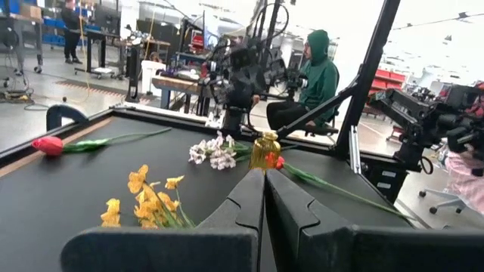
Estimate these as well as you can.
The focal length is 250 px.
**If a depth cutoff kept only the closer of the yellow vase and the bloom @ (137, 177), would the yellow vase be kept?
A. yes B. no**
B

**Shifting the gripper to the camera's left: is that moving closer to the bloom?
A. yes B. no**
A

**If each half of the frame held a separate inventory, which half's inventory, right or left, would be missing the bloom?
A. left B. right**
B

